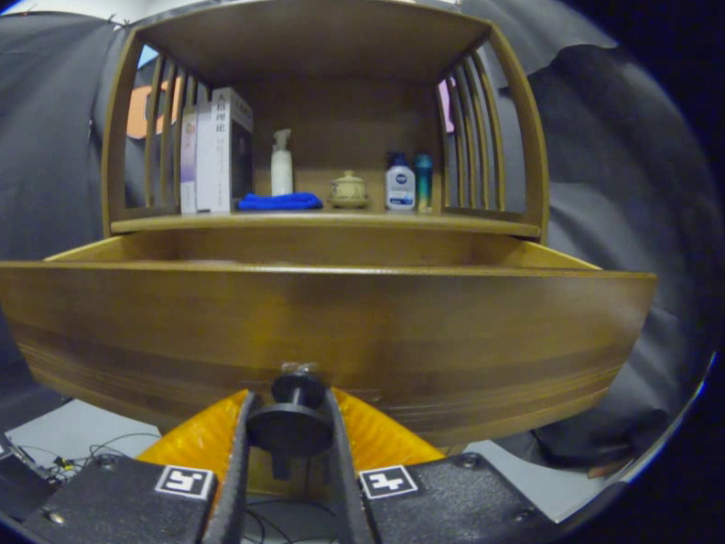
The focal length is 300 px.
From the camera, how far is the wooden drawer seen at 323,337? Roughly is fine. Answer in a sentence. The wooden drawer seen at 323,337 appears at a camera distance of 0.13 metres.
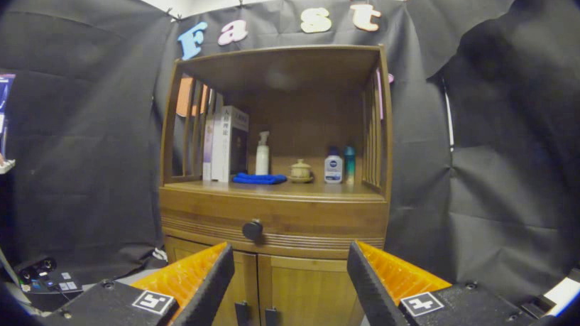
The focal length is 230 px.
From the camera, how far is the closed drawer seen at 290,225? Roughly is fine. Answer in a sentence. The closed drawer seen at 290,225 appears at a camera distance of 0.46 metres.
